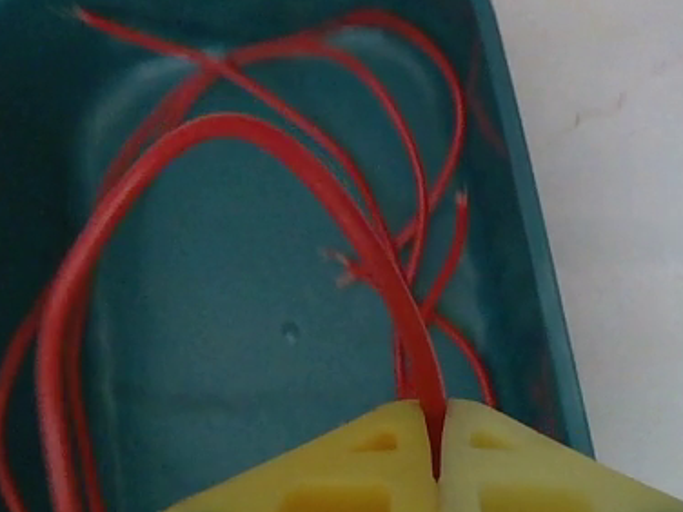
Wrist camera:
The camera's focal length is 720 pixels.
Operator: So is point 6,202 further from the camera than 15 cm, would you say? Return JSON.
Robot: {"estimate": true}
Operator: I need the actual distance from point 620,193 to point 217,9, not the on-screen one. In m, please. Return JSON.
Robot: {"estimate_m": 0.157}
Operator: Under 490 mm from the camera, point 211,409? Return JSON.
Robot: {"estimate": true}
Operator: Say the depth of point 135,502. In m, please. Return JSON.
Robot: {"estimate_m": 0.251}
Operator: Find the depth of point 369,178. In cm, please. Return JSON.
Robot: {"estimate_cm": 25.7}
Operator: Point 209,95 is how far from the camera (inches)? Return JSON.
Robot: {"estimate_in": 10.5}
